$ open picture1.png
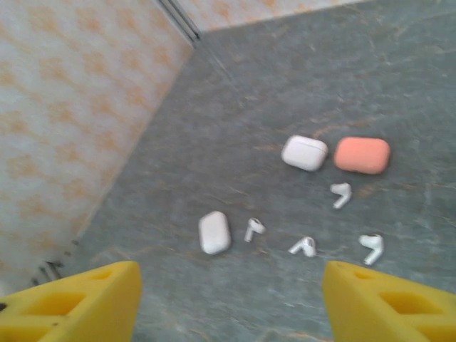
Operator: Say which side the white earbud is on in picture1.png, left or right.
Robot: right
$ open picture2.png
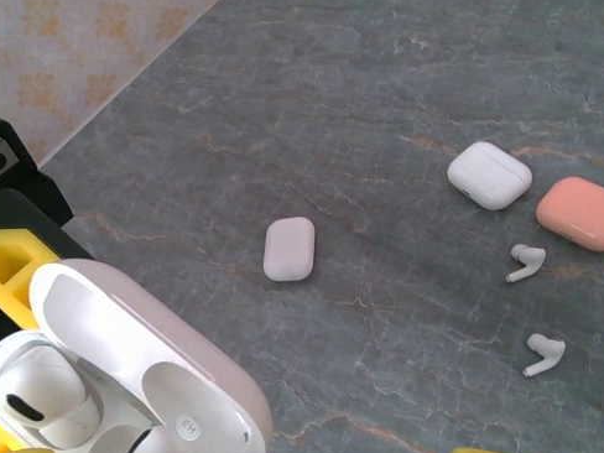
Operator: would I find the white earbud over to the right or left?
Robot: left
